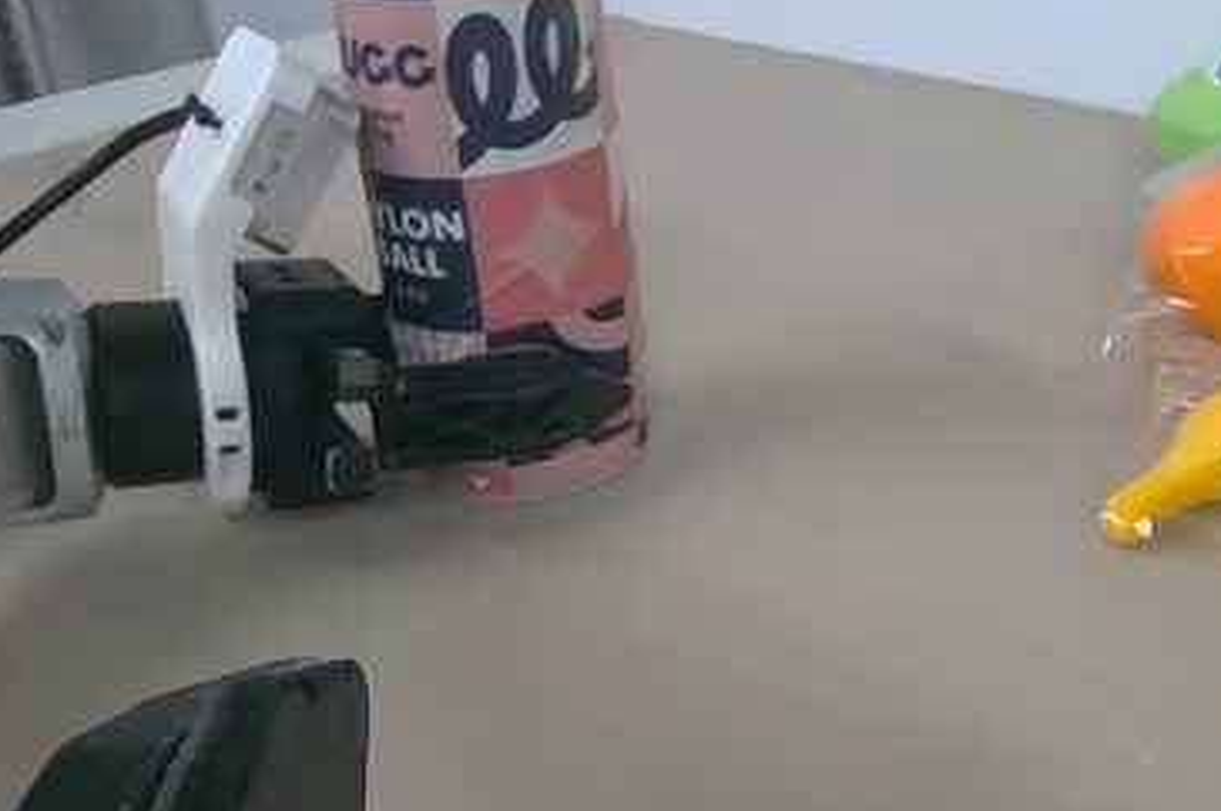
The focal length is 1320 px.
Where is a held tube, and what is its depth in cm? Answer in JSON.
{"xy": [484, 192], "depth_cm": 33.4}
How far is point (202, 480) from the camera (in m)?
0.345
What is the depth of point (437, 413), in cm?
34.3
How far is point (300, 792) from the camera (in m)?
0.082
